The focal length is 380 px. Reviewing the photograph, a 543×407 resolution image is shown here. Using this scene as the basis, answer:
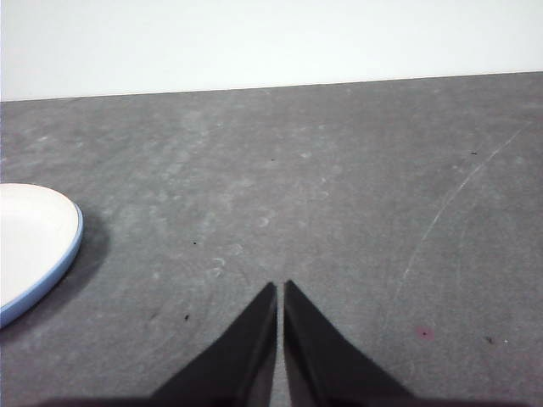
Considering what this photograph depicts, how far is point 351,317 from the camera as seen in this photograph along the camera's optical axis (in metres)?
0.258

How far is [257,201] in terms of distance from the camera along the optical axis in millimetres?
387

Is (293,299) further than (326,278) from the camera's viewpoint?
No

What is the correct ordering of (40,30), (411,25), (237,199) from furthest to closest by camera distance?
(40,30), (411,25), (237,199)

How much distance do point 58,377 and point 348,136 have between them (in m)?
0.397

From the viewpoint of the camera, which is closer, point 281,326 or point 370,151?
point 281,326

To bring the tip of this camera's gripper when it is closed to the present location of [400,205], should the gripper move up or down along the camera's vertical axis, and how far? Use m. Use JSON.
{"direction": "up", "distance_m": 0.027}

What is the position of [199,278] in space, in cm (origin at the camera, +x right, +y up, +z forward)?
(-6.1, -6.0, 30.0)

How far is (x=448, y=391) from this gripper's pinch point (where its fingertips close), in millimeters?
148

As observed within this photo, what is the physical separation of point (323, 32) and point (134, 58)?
341 millimetres

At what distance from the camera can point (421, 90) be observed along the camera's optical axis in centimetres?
61.9

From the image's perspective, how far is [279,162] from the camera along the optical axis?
0.455 metres

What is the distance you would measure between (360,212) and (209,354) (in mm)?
292

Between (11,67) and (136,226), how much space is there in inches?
23.07

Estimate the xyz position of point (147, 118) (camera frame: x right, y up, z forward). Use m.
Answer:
(-0.213, 0.137, 0.623)

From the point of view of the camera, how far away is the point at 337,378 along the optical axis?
71 millimetres

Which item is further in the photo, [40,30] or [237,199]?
[40,30]

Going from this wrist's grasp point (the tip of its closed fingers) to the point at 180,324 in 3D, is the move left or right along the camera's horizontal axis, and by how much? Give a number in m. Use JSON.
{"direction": "left", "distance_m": 0.068}

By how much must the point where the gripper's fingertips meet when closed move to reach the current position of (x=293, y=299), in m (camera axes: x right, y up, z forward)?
(0.003, 0.003, -0.017)

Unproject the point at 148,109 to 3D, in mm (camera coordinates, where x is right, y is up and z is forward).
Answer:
(-224, 160, 661)

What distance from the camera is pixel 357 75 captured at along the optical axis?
0.680 meters

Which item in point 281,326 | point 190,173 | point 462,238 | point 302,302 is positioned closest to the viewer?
point 302,302

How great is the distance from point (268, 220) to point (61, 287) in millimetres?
179

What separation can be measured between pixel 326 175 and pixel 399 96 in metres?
0.274

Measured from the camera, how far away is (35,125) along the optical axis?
64.3cm

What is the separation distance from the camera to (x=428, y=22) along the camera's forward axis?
2.042 feet

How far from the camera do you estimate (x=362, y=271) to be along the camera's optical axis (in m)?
0.293
